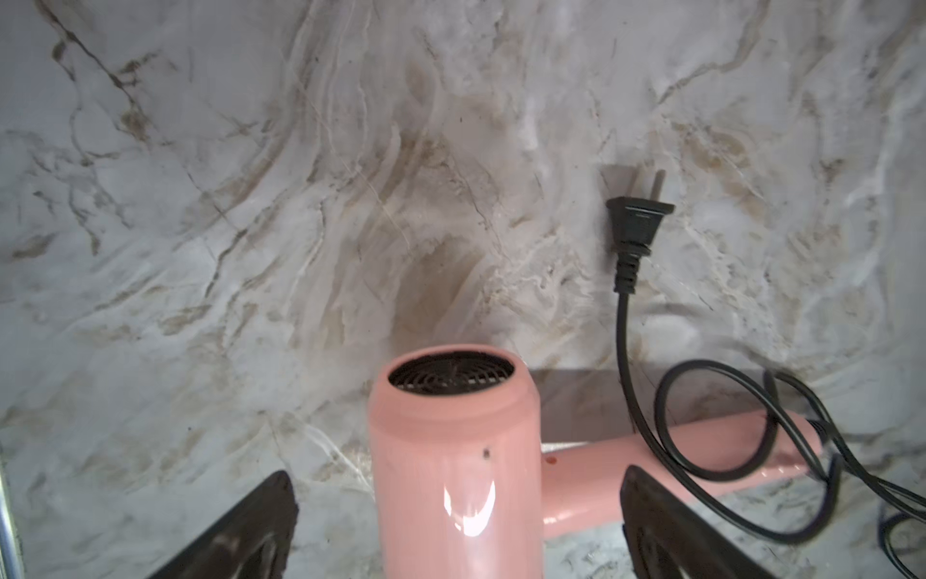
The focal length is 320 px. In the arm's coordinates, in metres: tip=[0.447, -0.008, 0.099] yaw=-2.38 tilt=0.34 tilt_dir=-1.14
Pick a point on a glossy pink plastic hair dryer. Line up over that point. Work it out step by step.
Glossy pink plastic hair dryer: at (450, 425)
Spot straight below the gripper: (453, 453)
Error right in the image ≈ 0.000 m
Error up in the image ≈ 0.007 m
Image right, in the arm's axes = (cos(yaw), sin(yaw)) = (cos(-2.38), sin(-2.38)) = (-0.724, -0.690)
Image up, in the arm's axes = (-sin(yaw), cos(yaw)) = (0.690, -0.724)
Move = error right · image right + error up · image up = 0.000 · (-0.724, -0.690) + 0.007 · (0.690, -0.724) = (0.005, -0.005) m
Target = tip + move = (0.447, -0.008) + (0.005, -0.005) = (0.452, -0.013) m
Length of the move = √(0.005² + (-0.005)²) = 0.007 m
Already lined up (within 0.02 m)? 0.007 < 0.02, so yes
